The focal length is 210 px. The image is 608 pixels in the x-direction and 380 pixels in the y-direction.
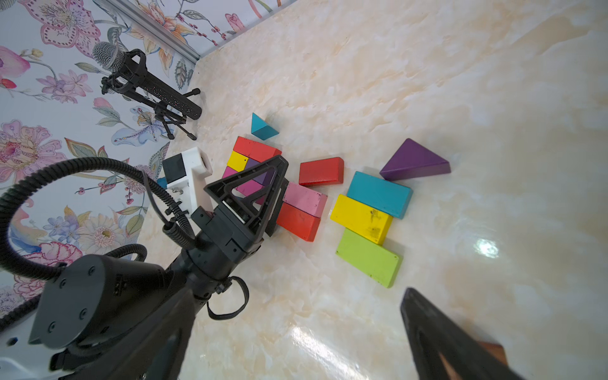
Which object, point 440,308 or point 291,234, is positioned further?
point 291,234

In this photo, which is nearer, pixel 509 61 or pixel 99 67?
pixel 509 61

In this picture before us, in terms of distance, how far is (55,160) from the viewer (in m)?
0.567

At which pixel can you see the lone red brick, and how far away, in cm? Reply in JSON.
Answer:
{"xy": [321, 170], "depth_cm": 27.5}

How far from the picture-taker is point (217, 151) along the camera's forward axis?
19.19 inches

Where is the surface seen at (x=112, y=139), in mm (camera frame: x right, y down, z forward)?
(-563, -121, 648)

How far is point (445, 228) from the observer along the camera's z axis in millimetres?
194

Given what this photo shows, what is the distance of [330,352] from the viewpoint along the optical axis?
0.745ft

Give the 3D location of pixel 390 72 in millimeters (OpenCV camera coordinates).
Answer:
(119, -130, 269)

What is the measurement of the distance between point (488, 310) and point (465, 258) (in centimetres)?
3.6

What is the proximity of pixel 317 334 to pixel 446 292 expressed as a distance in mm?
141

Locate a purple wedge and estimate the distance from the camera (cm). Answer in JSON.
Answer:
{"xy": [414, 160], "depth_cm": 19.6}

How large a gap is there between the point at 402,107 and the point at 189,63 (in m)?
0.817

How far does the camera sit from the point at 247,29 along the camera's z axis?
1.980 feet

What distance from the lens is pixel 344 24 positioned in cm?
34.1

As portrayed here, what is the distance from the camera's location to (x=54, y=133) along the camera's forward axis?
56.1 centimetres

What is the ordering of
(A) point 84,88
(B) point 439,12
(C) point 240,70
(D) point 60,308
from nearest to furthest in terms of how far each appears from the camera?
1. (D) point 60,308
2. (B) point 439,12
3. (C) point 240,70
4. (A) point 84,88

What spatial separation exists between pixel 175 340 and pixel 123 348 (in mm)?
25

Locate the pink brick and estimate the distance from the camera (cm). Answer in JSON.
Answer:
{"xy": [304, 199], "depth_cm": 27.9}

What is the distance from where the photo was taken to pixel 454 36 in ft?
0.759

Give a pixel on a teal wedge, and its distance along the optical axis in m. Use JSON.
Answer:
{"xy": [263, 127], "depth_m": 0.353}
